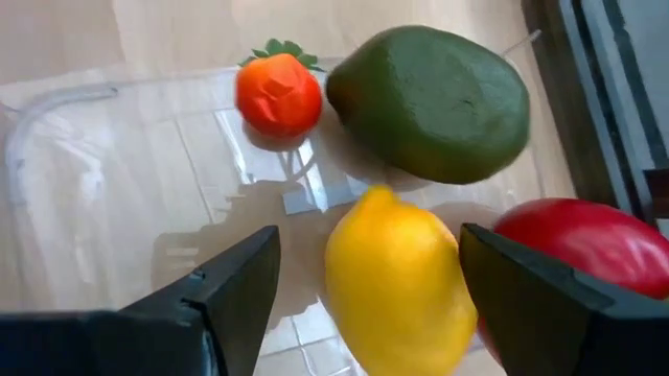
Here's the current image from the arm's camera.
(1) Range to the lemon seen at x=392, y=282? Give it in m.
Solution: In this image, the depth of the lemon seen at x=392, y=282 is roughly 0.101 m.
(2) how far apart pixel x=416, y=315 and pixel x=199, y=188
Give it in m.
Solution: Pixel x=416, y=315 and pixel x=199, y=188 are 0.097 m apart.
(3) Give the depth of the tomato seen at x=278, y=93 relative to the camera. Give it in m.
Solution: The tomato seen at x=278, y=93 sits 0.116 m from the camera.
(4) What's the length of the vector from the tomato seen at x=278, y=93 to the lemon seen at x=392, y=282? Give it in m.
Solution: The segment joining the tomato seen at x=278, y=93 and the lemon seen at x=392, y=282 has a length of 0.072 m.
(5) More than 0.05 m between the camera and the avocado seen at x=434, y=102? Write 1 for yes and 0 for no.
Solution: 1
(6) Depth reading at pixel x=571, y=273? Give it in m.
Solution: Seen from the camera, pixel x=571, y=273 lies at a depth of 0.070 m.
